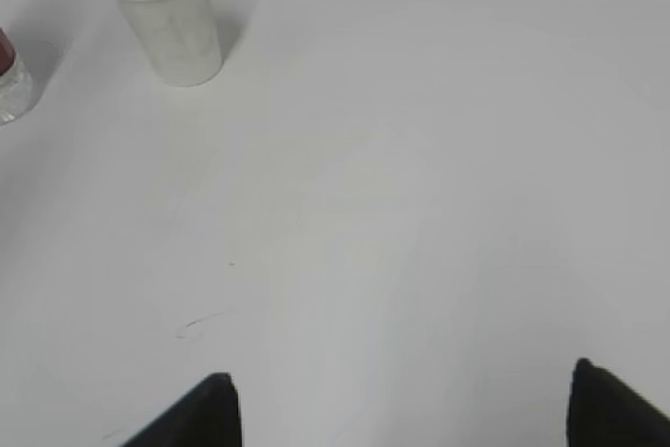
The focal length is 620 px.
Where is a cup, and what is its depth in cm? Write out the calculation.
Location: (173, 27)
Edges: (142, 43), (216, 29)
Size in the image = √((216 − 142)² + (43 − 29)²) = 75 px
True size ≈ 5.4 cm
Distance from the camera = focal length × true size / size in the image = 620 × 5.4 / 75 = 44.6 cm
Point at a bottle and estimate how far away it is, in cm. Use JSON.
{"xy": [15, 79], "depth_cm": 47.6}
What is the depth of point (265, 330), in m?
0.380
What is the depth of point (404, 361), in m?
0.368
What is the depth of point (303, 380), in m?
0.362
